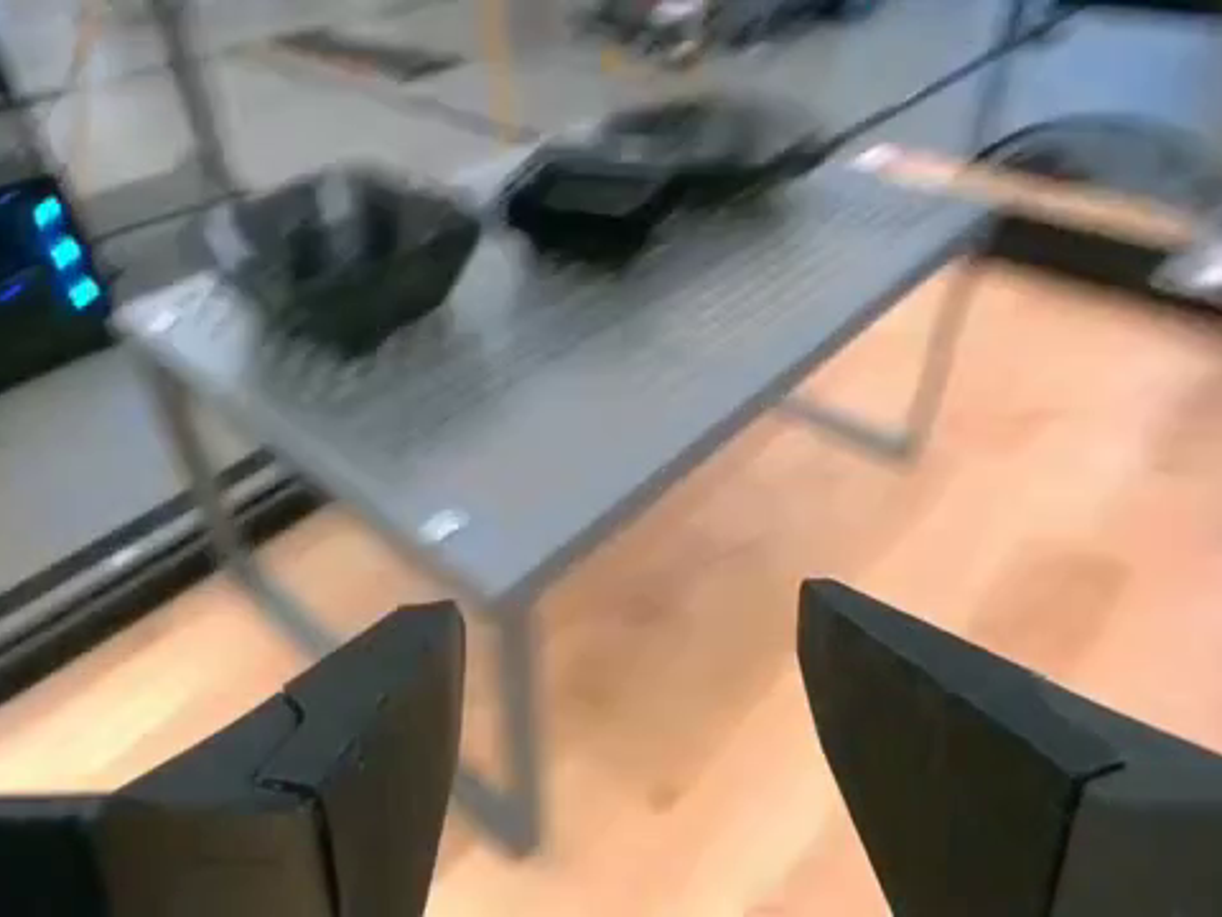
Report the depth value at the plates. Answer in millimeters. Roughly is fine. Answer in a sentence.
Answer: Its depth is about 294 mm.
Determine the physical width of the plates. Answer in millimeters. Roughly is fine. Tell me briefly.
Answer: Looks like 77 mm.
Looking at this photo, what's the depth of the stand? Answer in millimeters. Roughly is fine. Tell me briefly.
Answer: 288 mm.
